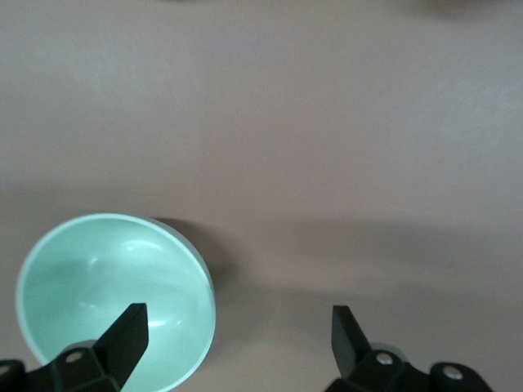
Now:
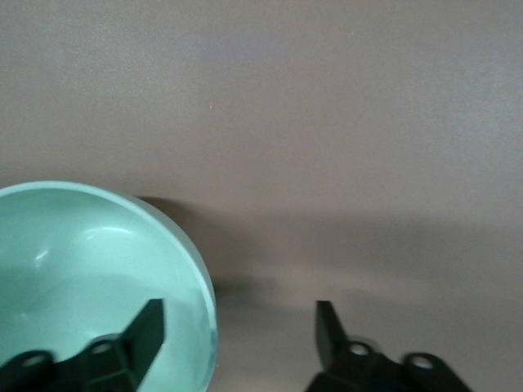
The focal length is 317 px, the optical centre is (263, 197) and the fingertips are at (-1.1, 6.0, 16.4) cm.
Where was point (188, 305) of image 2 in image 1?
[194, 297]
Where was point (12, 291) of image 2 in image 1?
[70, 284]
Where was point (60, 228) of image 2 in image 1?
[104, 242]
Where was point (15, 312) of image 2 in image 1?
[72, 298]
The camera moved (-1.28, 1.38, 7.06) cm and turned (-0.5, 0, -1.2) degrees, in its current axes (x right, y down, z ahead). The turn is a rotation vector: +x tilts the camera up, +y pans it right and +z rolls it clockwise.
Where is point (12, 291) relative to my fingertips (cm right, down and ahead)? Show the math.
In image 1: (70, 284)
Lens distortion: small
Without the rotation = (70, 284) rotated by (0.5, 0, 1.2) degrees = (69, 277)
Disparity in x = 69 - 12 = 57 px
Pixels from centre = 69 - 263 = -194 px
Depth = (focal length * move right - pixels from centre * move ahead) / disparity = (317 * (-1.28) - (-194) * 7.06) / 57 = (-405.76 - (-1369.64)) / 57 = 963.88 / 57 = 16.9 cm
Right of the camera = (x - centre x) * depth / focal length = (12 - 263) * 16.9 / 317 = -13.4 cm
Down from the camera = (y - centre y) * depth / focal length = (291 - 197) * 16.9 / 317 = 5.0 cm
Offset = (right, down, depth) - fingertips = (-13.4, 5.0, 16.9) - (-1.1, 6.0, 16.4) = (-12.3, -1.0, 0.5) cm
Between the fingers? no
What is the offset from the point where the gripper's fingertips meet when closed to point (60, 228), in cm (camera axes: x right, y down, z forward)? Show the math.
In image 1: (104, 242)
Lens distortion: small
Without the rotation = (104, 242) rotated by (0.5, 0, 1.2) degrees = (103, 236)
Disparity in x = 103 - 60 = 43 px
Pixels from centre = 103 - 263 = -160 px
Depth = (focal length * move right - pixels from centre * move ahead) / disparity = (317 * (-1.28) - (-160) * 7.06) / 43 = (-405.76 - (-1129.6)) / 43 = 723.84 / 43 = 16.8 cm
Right of the camera ~ -10.9 cm
Down from the camera ~ 1.7 cm
Offset = (right, down, depth) - fingertips = (-10.9, 1.7, 16.8) - (-1.1, 6.0, 16.4) = (-9.8, -4.3, 0.4) cm
Between the fingers? no
